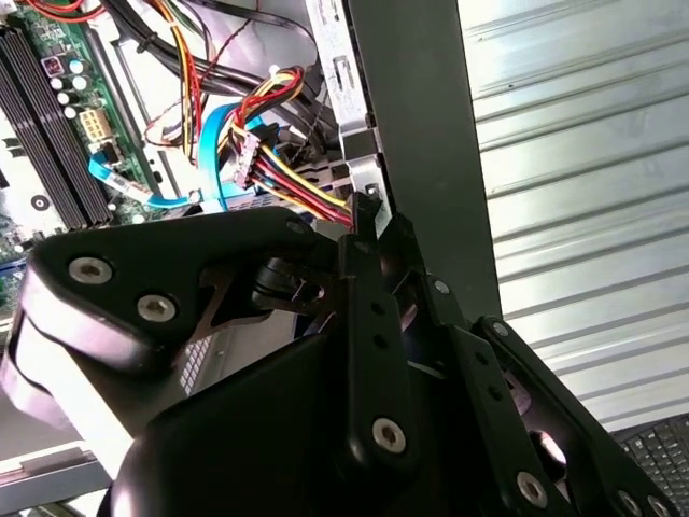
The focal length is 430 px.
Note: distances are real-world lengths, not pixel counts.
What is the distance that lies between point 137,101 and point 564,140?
1.078ft

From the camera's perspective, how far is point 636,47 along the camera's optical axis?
31.7 cm

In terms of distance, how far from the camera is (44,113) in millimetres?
287

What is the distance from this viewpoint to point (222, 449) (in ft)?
0.197

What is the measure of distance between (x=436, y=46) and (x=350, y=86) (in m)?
0.032

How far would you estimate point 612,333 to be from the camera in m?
0.417

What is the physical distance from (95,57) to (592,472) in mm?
346

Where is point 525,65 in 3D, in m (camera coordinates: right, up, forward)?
(0.137, 0.144, 0.317)

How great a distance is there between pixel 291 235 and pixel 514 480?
0.239 feet

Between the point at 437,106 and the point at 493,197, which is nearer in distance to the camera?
the point at 437,106

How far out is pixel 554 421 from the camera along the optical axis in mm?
97

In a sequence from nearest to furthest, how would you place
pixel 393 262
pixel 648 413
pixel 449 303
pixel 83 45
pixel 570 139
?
pixel 449 303
pixel 393 262
pixel 83 45
pixel 570 139
pixel 648 413

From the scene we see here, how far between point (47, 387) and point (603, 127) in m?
0.392

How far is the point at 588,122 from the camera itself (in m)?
0.336

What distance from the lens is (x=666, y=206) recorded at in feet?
1.211

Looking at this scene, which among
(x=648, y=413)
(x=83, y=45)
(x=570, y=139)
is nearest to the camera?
(x=83, y=45)

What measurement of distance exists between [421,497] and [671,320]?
46.8 centimetres

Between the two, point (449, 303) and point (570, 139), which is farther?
point (570, 139)

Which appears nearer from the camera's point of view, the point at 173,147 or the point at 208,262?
the point at 208,262

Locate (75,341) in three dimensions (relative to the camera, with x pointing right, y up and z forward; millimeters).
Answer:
(-44, -14, 69)

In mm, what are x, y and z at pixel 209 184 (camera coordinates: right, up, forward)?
(-53, 28, 168)

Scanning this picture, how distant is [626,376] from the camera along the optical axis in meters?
0.438

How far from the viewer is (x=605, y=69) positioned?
0.321m
